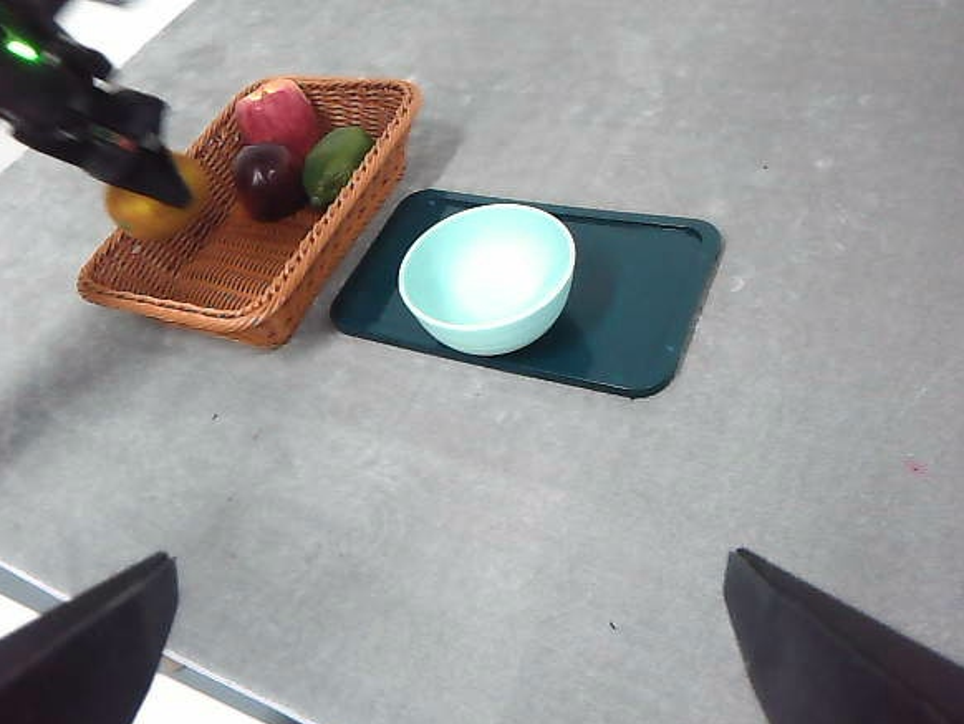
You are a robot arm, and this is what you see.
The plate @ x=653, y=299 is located seventeen inches from the end effector's fingertips.
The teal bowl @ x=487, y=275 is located eighteen inches from the end effector's fingertips.
